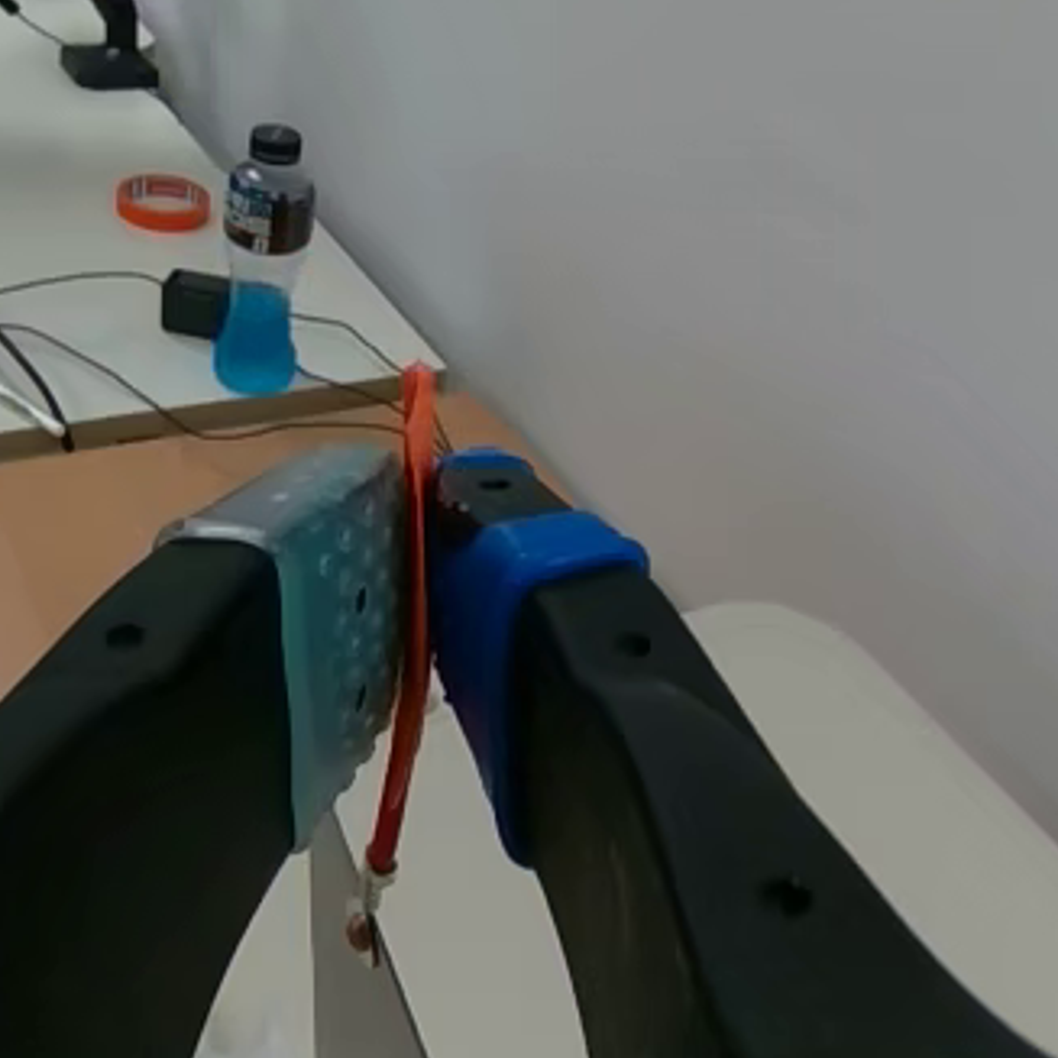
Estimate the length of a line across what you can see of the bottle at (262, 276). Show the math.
Actual span: about 22.6 cm
Endpoints: (251, 393), (278, 126)
Span in pixels = sqrt((278 - 251)^2 + (393 - 126)^2) = 268 px
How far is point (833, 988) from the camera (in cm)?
5.9
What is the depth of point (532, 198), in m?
1.03
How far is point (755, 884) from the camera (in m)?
0.07
